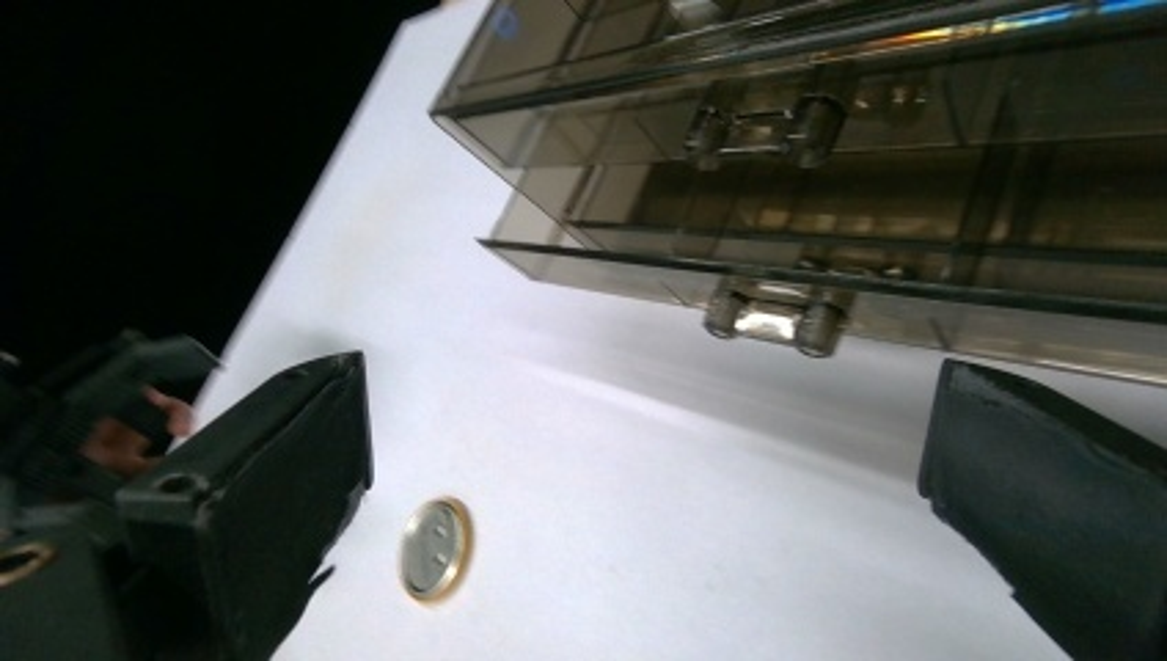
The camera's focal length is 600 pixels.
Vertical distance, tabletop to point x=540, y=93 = 101 mm
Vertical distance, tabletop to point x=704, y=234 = 24 mm
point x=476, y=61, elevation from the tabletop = 101 mm
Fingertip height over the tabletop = 94 mm
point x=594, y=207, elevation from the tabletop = 40 mm
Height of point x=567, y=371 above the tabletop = 0 mm
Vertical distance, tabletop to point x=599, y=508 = 0 mm
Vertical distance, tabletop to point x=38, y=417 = 130 mm
